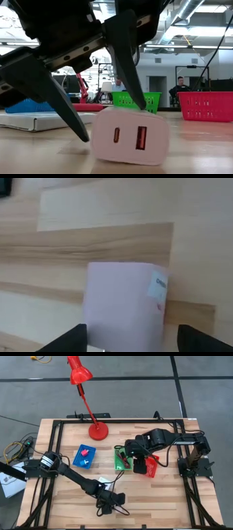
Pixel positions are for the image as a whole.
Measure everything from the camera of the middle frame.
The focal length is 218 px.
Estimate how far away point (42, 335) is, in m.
0.16
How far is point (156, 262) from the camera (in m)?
0.12
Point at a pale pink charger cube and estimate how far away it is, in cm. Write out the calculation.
Pixel: (123, 314)
Endpoints: (84, 317), (163, 324)
Span in pixels = sqrt((163 - 84)**2 + (324 - 317)**2) = 79 px
True span ~ 3.9 cm
Distance = focal length * true span / span in pixels = 218 * 3.9 / 79 = 10.8 cm
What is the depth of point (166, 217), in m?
0.12
